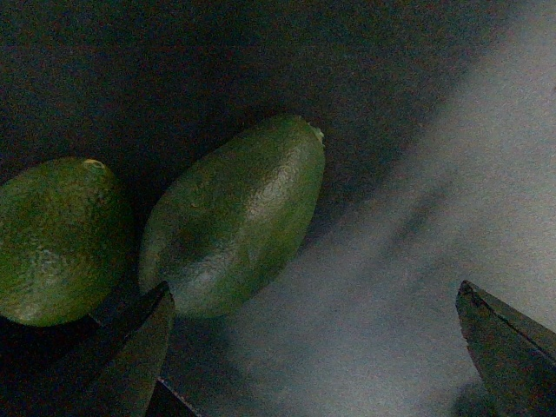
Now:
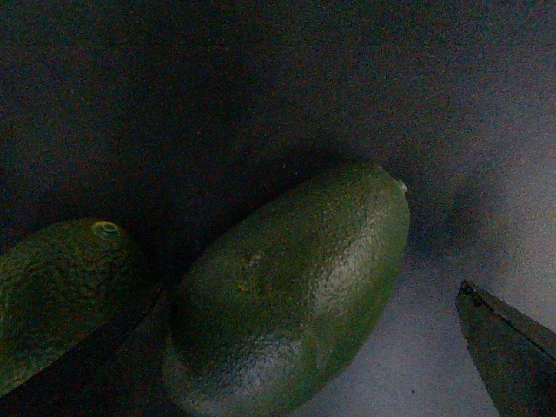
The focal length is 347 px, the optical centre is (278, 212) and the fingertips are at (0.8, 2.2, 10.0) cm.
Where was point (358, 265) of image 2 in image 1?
[277, 185]
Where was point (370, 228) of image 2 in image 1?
[287, 159]
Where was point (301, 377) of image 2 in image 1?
[238, 268]
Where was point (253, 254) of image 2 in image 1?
[202, 180]
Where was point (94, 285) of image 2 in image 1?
[84, 205]
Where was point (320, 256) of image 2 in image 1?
[249, 179]
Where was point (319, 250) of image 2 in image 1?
[249, 174]
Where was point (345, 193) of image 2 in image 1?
[270, 134]
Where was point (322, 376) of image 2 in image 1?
[255, 269]
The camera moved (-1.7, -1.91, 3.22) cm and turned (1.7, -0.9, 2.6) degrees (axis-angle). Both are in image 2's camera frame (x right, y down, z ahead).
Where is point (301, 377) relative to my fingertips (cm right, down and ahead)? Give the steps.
In image 1: (238, 268)
Lens distortion: small
Without the rotation = (238, 268) rotated by (-1.7, 0.9, -2.6) degrees = (246, 280)
Shift in y = 280 - 377 = -97 px
Pixels from centre = 280 - 212 = 68 px
Depth = (focal length × move down - pixels from centre × move ahead) / shift = (347 × (-1.91) - 68 × 3.22) / (-97) = (-662.77 - 218.96) / (-97) = -881.73 / (-97) = 9.1 cm
Right of the camera = (x - centre x) × depth / focal length = (301 - 278) × 9.1 / 347 = 0.6 cm
Down from the camera = (y - centre y) × depth / focal length = (377 - 212) × 9.1 / 347 = 4.3 cm
From the fingertips = (right, down, depth) - fingertips = (0.6, 4.3, 9.1) - (0.8, 2.2, 10.0) = (-0.2, 2.1, -0.9) cm
Between the fingers? maybe
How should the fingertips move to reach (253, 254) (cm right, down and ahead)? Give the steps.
In image 1: (202, 180)
Lens distortion: small
Without the rotation = (202, 180) rotated by (-1.7, 0.9, -2.6) degrees = (207, 194)
Shift in y = 194 - 254 = -60 px
Pixels from centre = 194 - 212 = -18 px
Depth = (focal length × move down - pixels from centre × move ahead) / shift = (347 × (-1.91) - (-18) × 3.22) / (-60) = (-662.77 - (-57.96)) / (-60) = -604.81 / (-60) = 10.1 cm
Right of the camera = (x - centre x) × depth / focal length = (253 - 278) × 10.1 / 347 = -0.7 cm
Down from the camera = (y - centre y) × depth / focal length = (254 - 212) × 10.1 / 347 = 1.2 cm
From the fingertips = (right, down, depth) - fingertips = (-0.7, 1.2, 10.1) - (0.8, 2.2, 10.0) = (-1.5, -1.0, 0.1) cm
Between the fingers? maybe
